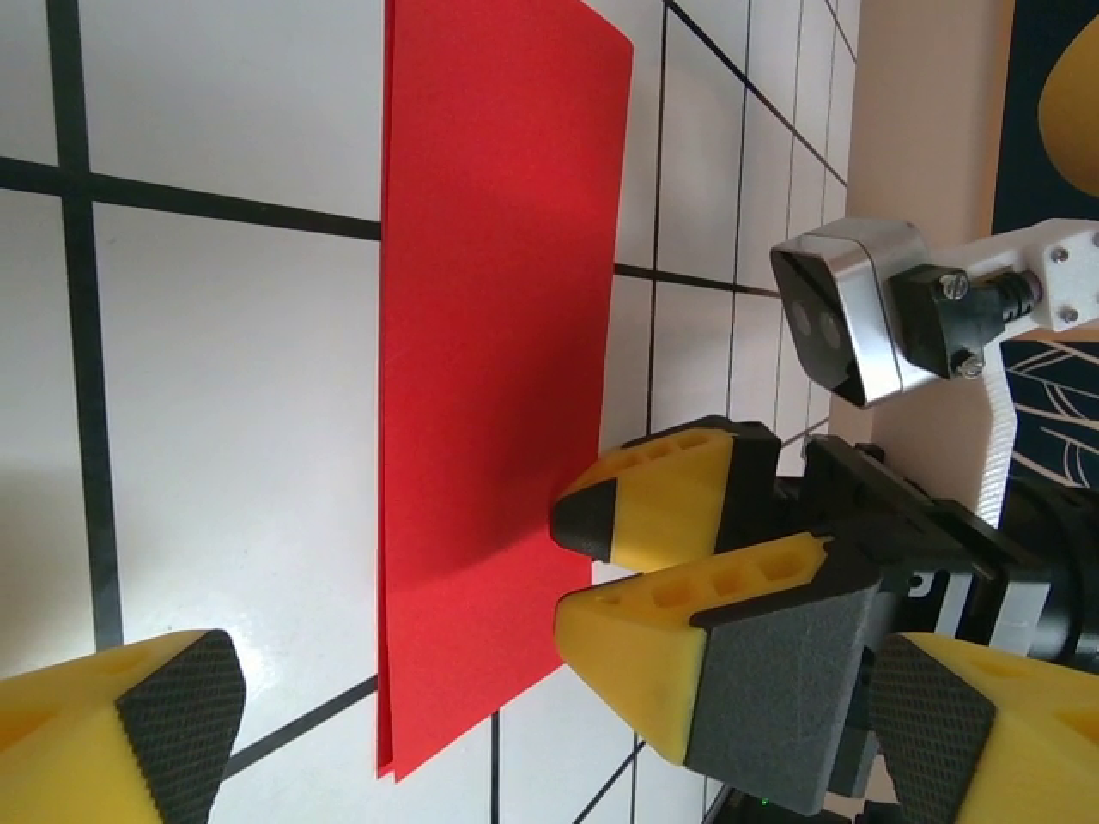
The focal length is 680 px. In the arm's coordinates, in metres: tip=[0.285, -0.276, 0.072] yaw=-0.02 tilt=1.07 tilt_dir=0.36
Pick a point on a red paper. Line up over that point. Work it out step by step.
Red paper: pixel (505, 90)
Where the gripper would land: (262, 576)
Offset right in the image ≈ 0.075 m
Offset up in the image ≈ 0.106 m
Image right, in the arm's axes = (cos(yaw), sin(yaw)) = (cos(-0.02), sin(-0.02)) = (1.000, -0.020)
Image up, in the arm's axes = (-sin(yaw), cos(yaw)) = (0.020, 1.000)
Move = offset right * image right + offset up * image up = 0.075 * (1.000, -0.020) + 0.106 * (0.020, 1.000) = (0.077, 0.104) m
Target = tip + move = (0.285, -0.276) + (0.077, 0.104) = (0.362, -0.172) m
Length of the move = sqrt(0.077^2 + 0.104^2) = 0.129 m
Lined up already (within 0.02 m)? 0.129 >= 0.02, so no
